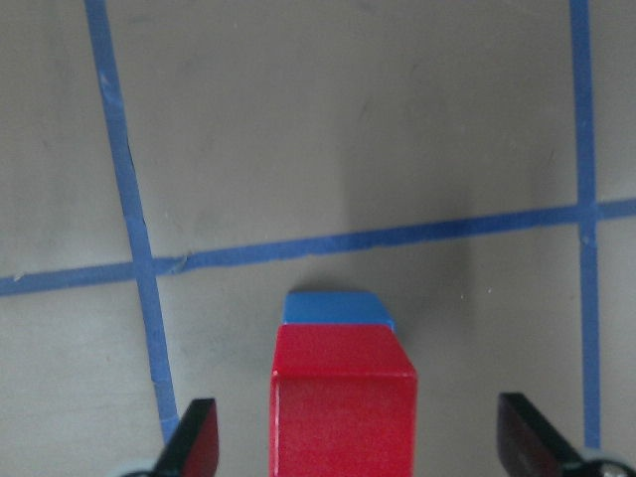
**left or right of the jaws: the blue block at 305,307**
Left

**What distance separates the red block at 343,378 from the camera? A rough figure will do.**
152 millimetres

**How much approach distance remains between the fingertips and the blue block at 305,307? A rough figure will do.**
60 millimetres

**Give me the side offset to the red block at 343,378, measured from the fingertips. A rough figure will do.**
Left by 4 millimetres

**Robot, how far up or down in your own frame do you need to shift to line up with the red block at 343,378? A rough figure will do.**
Up by 12 millimetres

